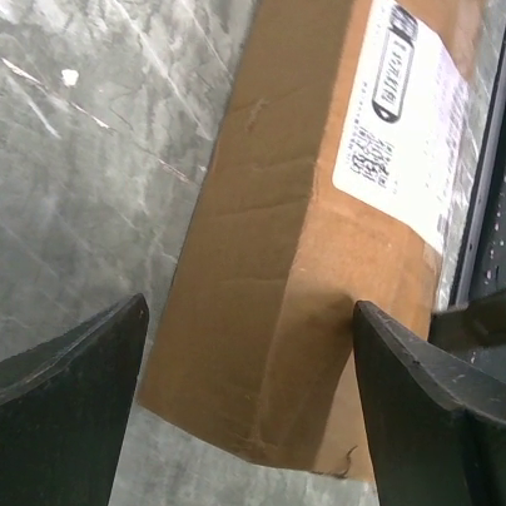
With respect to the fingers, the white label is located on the right.
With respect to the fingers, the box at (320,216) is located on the right.
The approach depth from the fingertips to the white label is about 5.7 centimeters.
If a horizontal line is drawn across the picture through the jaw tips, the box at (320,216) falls above it.
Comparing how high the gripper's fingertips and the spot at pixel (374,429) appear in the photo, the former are higher.
